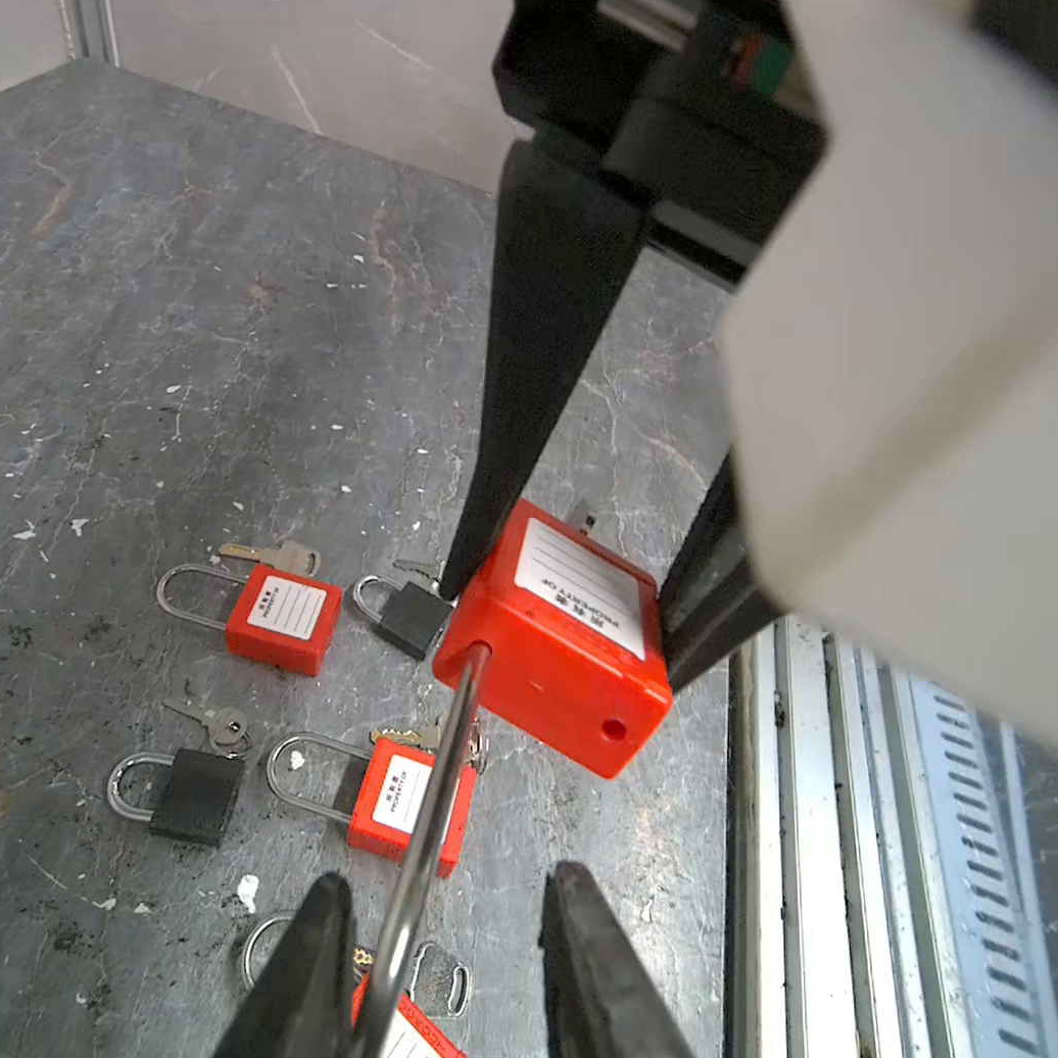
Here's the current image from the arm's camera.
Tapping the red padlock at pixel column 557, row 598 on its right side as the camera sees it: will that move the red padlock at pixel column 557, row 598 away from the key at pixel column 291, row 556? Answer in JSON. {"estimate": "no"}
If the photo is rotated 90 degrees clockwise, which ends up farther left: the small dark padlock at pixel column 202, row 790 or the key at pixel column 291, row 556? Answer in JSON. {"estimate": "the small dark padlock"}
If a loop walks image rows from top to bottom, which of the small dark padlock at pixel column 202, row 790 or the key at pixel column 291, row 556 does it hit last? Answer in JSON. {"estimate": "the small dark padlock"}
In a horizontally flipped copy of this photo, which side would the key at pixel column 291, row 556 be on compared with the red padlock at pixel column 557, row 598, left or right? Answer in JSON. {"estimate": "right"}
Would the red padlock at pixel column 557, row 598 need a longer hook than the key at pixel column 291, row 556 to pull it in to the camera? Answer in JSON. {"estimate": "no"}
